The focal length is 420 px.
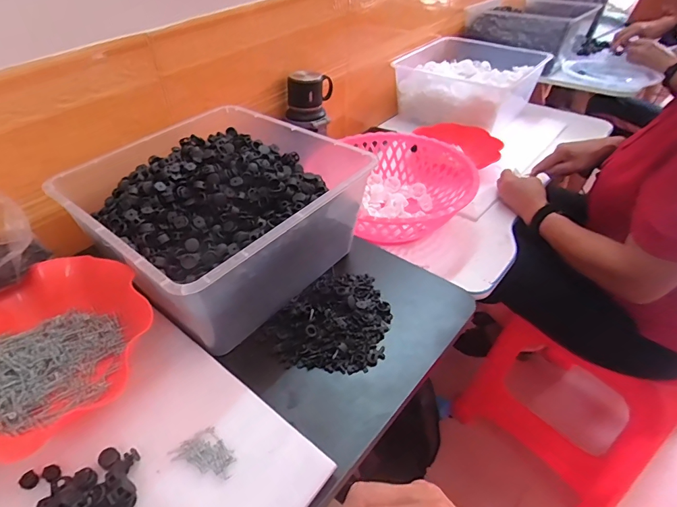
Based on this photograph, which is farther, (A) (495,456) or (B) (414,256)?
(A) (495,456)

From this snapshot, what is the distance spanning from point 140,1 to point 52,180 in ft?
4.969

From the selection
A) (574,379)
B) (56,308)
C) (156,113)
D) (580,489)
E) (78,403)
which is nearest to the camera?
(78,403)

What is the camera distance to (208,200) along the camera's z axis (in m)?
0.510

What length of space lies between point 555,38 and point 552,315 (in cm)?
78.3

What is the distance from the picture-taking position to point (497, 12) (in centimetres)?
121.5

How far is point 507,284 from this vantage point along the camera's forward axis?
2.695 feet

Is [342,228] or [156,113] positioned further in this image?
[156,113]

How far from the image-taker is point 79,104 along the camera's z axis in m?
0.536

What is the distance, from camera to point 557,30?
1132 millimetres

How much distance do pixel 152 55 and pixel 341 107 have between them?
19.28 inches

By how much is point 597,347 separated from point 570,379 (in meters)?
0.550

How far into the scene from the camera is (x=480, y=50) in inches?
43.81

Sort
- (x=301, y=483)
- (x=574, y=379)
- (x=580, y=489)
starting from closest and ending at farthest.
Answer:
1. (x=301, y=483)
2. (x=580, y=489)
3. (x=574, y=379)

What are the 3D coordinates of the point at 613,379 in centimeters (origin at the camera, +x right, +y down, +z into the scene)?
(50.6, 23.4, 80.8)

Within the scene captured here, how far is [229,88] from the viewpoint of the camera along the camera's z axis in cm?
71.5

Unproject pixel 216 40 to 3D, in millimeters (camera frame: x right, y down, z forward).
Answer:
(-192, -334, 646)

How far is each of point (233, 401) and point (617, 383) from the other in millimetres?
742

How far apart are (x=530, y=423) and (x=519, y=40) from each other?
957 mm

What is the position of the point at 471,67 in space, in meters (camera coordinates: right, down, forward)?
(0.339, -0.479, 1.099)

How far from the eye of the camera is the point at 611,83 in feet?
3.713

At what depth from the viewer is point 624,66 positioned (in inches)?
46.65

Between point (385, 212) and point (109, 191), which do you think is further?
point (385, 212)
